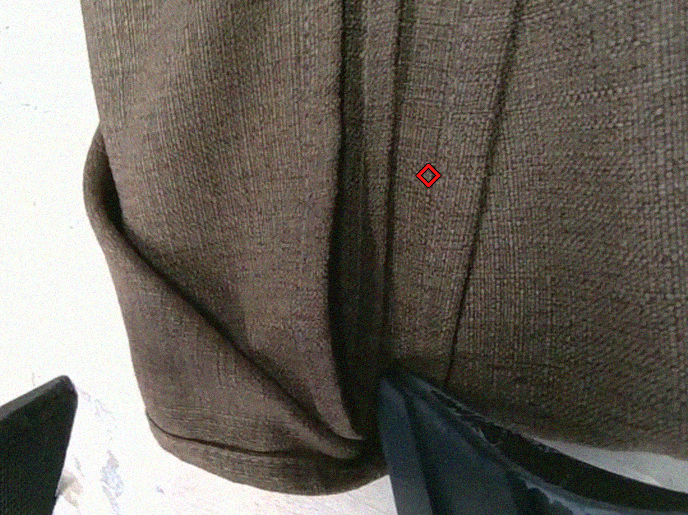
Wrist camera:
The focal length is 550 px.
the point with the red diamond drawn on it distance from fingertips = 7.4 centimeters.
